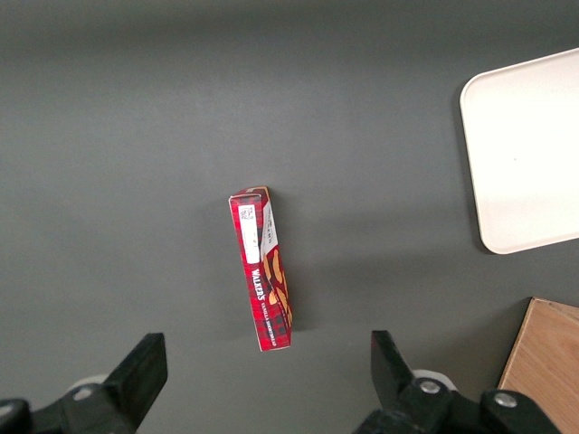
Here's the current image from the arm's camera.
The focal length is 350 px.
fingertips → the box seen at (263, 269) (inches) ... 11.6
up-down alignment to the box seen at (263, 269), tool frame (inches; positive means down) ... 2.3
